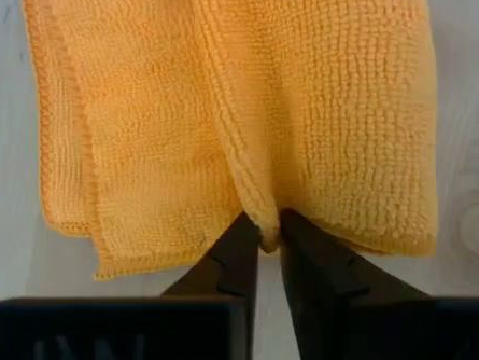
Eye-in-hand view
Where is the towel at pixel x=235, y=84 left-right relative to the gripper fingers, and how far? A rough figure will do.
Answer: 1 centimetre to the left.
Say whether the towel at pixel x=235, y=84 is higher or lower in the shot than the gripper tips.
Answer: In the shot, the towel at pixel x=235, y=84 appears higher than the gripper tips.
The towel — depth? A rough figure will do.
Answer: 10 centimetres.
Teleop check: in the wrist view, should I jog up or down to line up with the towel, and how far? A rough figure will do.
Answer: 4 centimetres up.
